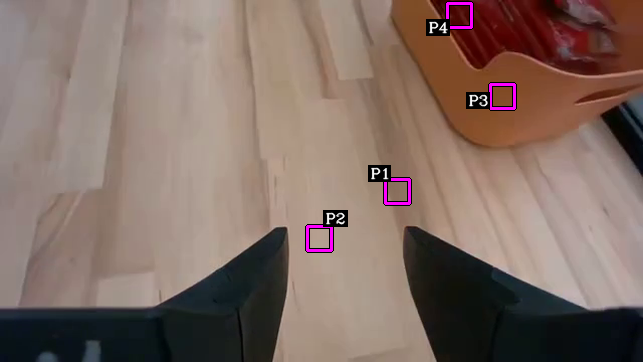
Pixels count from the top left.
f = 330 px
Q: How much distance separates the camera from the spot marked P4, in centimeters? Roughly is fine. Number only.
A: 36
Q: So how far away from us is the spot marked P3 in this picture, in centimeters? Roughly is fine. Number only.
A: 27
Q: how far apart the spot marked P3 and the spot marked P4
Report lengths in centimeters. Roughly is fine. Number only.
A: 15
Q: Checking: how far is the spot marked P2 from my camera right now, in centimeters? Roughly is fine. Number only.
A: 28
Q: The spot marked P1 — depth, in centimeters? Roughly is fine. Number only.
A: 30
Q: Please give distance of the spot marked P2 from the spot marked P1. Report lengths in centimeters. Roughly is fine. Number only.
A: 9
